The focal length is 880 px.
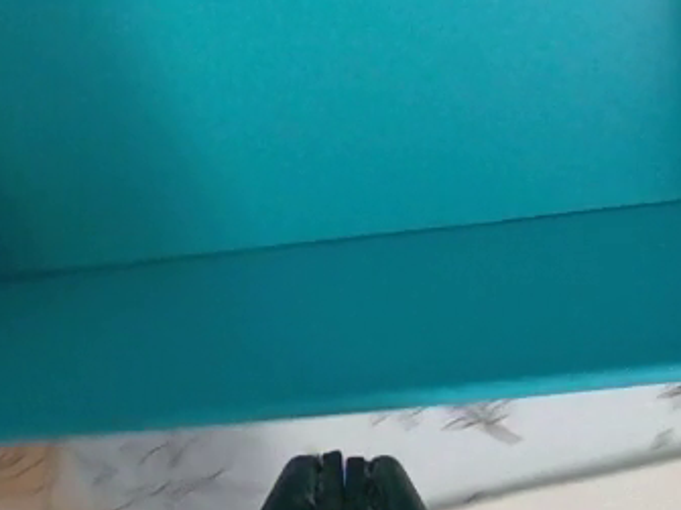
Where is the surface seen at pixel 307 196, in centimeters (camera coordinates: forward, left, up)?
(14.1, 0.5, 1.0)

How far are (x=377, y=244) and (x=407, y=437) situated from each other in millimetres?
38

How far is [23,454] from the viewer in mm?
165

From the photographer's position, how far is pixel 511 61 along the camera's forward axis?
0.432 ft

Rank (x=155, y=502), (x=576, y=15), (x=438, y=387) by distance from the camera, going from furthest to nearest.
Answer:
(x=155, y=502) > (x=576, y=15) > (x=438, y=387)

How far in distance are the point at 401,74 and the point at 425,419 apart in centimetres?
6.1

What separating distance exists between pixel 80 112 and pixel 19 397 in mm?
47

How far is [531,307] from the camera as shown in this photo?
0.380 feet

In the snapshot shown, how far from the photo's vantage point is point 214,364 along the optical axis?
0.12 m

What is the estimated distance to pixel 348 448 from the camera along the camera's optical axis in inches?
6.27

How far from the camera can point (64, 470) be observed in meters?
0.17

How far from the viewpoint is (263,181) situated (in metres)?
0.14

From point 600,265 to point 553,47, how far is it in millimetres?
33

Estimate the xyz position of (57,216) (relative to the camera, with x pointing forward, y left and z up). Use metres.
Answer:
(0.144, 0.047, 0.006)

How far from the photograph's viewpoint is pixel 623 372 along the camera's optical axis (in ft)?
0.33

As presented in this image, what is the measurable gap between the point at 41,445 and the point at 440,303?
8.7 centimetres

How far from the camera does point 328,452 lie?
6.27 inches

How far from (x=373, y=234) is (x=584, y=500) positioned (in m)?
0.06

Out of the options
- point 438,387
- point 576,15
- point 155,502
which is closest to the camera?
point 438,387

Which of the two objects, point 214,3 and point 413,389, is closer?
point 413,389

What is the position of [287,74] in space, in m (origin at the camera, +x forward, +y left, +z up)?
(0.134, 0.008, 0.028)
